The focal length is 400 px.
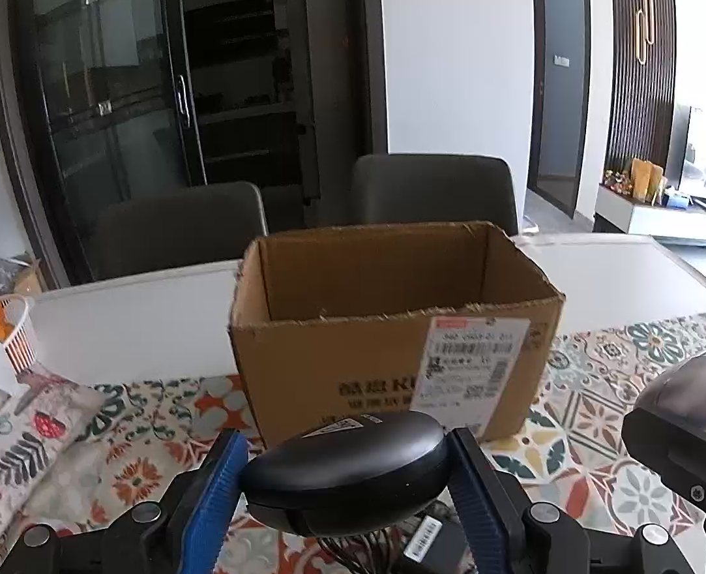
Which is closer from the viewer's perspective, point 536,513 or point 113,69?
point 536,513

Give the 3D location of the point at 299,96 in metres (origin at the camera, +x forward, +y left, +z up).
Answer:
(1.524, 0.214, 0.797)

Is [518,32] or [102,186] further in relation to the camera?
[102,186]

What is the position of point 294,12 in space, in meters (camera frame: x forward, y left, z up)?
(1.334, 0.224, 1.118)

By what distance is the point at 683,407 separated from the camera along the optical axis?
0.087 metres

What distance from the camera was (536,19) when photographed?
2.799 m

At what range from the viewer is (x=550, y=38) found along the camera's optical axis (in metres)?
2.893

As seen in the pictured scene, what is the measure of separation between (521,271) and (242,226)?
53.1 centimetres

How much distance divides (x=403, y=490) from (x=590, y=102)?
3.139 meters

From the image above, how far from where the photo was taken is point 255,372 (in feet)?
0.872

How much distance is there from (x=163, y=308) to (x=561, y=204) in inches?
132.12

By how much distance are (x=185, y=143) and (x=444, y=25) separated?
106.2cm

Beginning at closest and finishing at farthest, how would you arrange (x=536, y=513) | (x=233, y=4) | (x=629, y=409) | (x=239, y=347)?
(x=536, y=513) → (x=239, y=347) → (x=629, y=409) → (x=233, y=4)

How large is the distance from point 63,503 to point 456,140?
1556mm

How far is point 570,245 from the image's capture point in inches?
27.32

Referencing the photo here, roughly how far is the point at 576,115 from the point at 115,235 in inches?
157.51

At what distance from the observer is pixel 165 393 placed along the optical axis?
1.336ft

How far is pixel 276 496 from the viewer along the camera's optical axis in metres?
0.087

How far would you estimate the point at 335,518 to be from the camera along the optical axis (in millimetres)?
84

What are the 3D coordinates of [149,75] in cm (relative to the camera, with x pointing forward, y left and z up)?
(125.0, 76.6, 84.2)

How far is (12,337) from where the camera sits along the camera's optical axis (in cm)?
39.6

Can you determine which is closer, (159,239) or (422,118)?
(159,239)

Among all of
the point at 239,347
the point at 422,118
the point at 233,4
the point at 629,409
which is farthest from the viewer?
the point at 233,4
